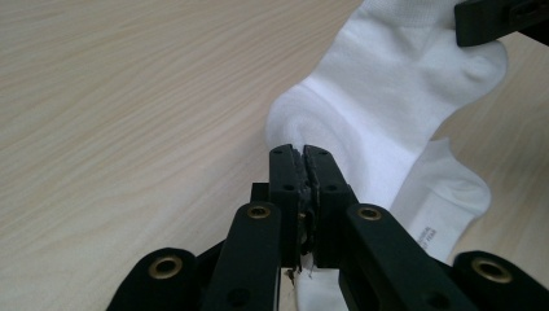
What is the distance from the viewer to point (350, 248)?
7.0 centimetres

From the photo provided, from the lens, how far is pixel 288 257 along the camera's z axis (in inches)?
3.09

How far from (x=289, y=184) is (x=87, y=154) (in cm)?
18.4

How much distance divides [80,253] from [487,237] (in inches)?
10.80

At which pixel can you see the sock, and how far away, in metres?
(381, 110), 0.160 metres

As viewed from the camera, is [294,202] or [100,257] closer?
[294,202]

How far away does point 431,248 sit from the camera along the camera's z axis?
0.641 feet

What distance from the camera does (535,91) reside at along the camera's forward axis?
0.319 meters

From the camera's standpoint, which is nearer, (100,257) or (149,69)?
(100,257)

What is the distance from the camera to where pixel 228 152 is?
21.8cm

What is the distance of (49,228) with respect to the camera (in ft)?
0.557

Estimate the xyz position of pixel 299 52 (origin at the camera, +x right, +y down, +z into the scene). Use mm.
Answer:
(27, -111, 302)

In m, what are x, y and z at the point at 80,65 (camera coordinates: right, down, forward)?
(-0.174, -0.081, 0.250)

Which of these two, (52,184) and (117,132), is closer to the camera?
(52,184)

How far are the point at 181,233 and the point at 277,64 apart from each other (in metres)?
0.190

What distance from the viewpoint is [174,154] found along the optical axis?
0.689 feet

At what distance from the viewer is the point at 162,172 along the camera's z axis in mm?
201

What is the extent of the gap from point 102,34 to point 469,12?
307mm
